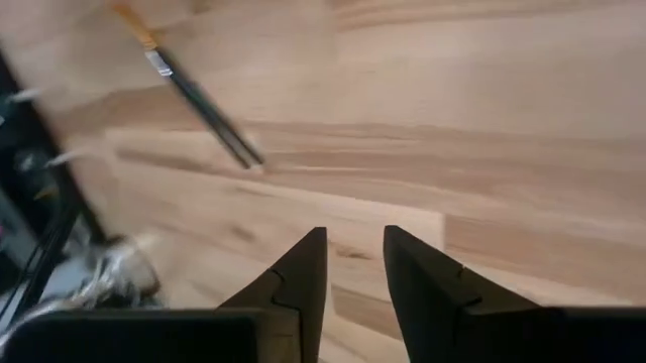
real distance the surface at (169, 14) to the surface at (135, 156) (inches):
9
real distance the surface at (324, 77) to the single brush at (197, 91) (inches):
5
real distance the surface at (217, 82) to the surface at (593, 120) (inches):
9
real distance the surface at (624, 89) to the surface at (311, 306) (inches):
6
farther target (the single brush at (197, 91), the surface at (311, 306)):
single brush at (197, 91)
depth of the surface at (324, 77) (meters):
0.20
